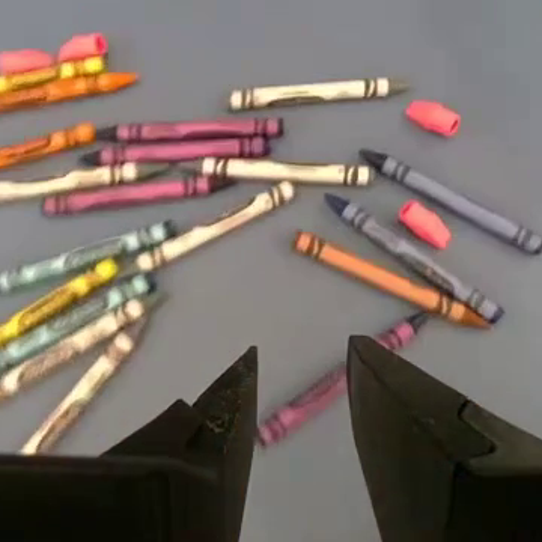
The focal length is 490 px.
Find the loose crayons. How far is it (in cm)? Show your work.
Location: (154, 194)
Endpoints: (42, 207), (233, 181)
Span in the image = sqrt((233 - 42)^2 + (207 - 181)^2) = 193 px
Real span ≈ 8.9 cm
Depth = focal length * real span / span in the image = 490 * 8.9 / 193 = 22.6 cm
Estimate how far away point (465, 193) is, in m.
0.228
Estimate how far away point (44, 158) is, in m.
0.239
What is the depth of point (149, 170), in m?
0.231
